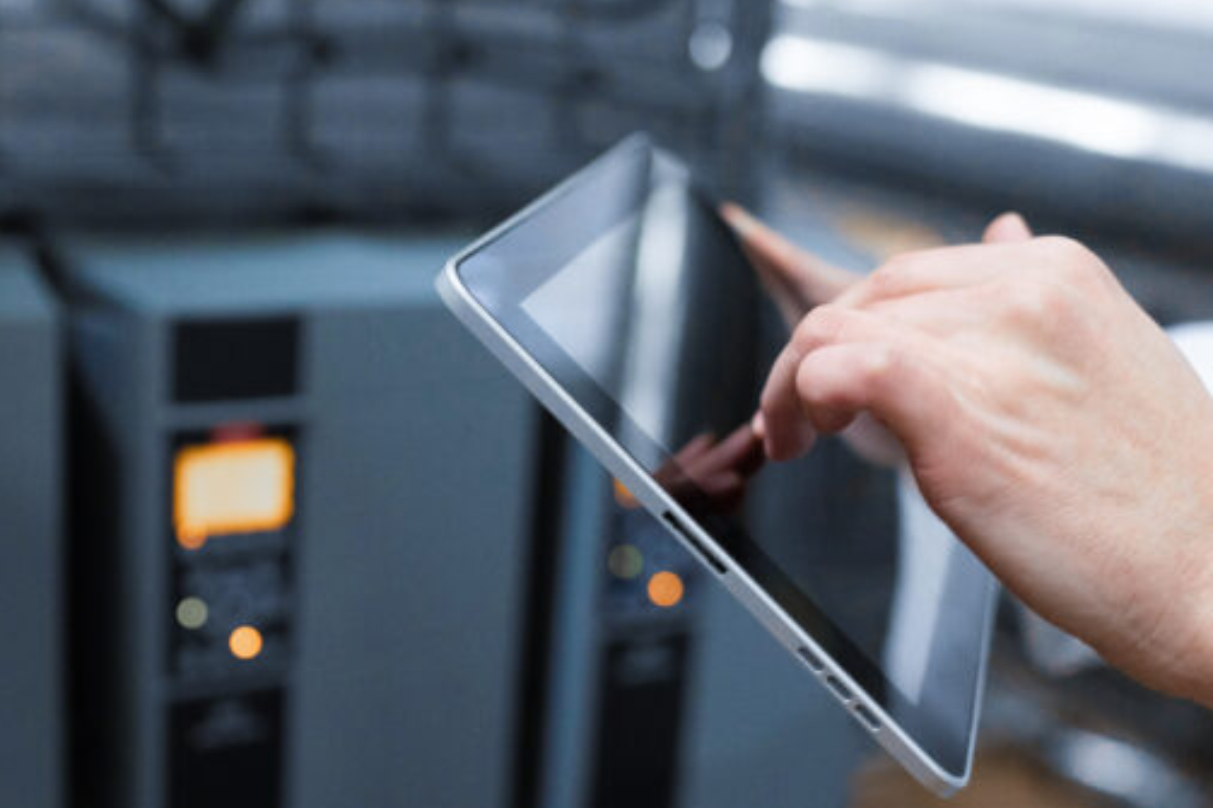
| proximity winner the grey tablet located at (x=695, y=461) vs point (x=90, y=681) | grey tablet located at (x=695, y=461) |
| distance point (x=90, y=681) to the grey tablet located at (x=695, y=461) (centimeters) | 40.8 |
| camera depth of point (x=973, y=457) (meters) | 0.716 |
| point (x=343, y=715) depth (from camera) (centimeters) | 112.0 |
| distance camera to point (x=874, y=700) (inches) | 30.4 |
